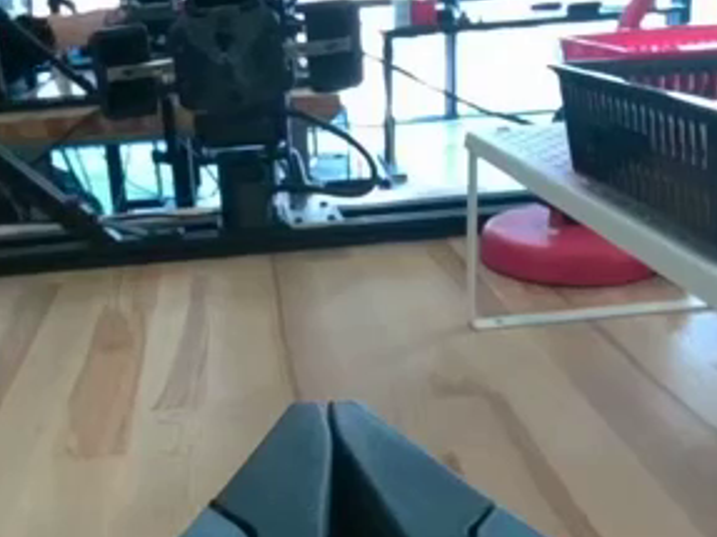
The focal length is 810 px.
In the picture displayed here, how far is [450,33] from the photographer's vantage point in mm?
3590

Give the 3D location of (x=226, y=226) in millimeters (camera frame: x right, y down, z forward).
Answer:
(-123, -39, 748)

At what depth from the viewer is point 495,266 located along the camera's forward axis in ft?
2.23

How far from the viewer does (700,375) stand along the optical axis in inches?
19.79

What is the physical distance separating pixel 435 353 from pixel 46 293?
34.4 centimetres

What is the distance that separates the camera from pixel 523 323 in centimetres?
58.3

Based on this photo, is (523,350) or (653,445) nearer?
(653,445)

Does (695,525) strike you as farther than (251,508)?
Yes

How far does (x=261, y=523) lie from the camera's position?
70mm

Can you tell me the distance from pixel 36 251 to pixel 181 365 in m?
0.28

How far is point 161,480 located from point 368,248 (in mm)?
375

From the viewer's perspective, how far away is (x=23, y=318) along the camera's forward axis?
0.62 m

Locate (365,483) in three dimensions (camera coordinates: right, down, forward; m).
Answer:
(0.001, 0.022, 0.082)

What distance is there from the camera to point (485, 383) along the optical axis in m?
0.50

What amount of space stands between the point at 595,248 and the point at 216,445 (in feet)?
1.16

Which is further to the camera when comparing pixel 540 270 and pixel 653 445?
pixel 540 270

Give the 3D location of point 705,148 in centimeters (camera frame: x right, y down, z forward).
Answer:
(11.1, -3.8, 27.9)

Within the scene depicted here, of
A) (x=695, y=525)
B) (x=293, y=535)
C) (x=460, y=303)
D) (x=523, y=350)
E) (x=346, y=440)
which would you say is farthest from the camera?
(x=460, y=303)

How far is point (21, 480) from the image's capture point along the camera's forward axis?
1.340ft

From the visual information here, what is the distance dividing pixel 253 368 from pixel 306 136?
29.9 cm

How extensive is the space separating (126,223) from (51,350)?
0.22 meters

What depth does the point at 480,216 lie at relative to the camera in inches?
30.72

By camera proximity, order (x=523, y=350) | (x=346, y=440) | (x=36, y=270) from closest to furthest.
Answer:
(x=346, y=440) → (x=523, y=350) → (x=36, y=270)
